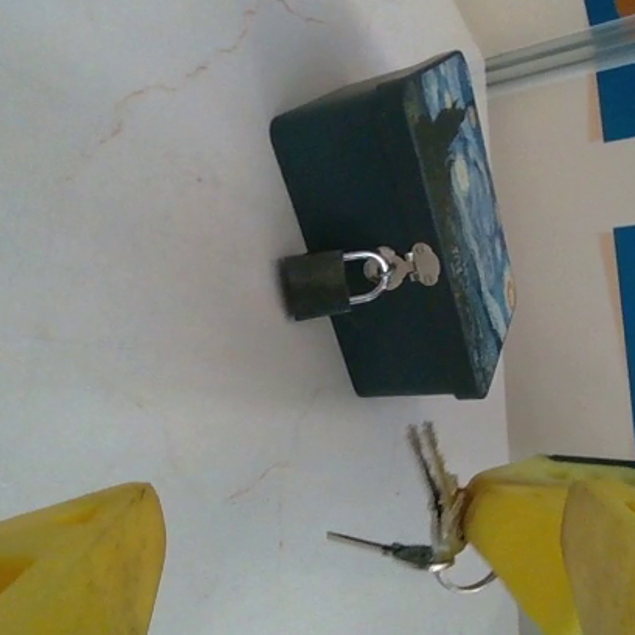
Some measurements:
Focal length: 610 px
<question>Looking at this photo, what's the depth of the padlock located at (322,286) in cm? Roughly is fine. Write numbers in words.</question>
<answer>Thirty centimetres.</answer>
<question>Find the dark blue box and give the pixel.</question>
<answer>(398,211)</answer>
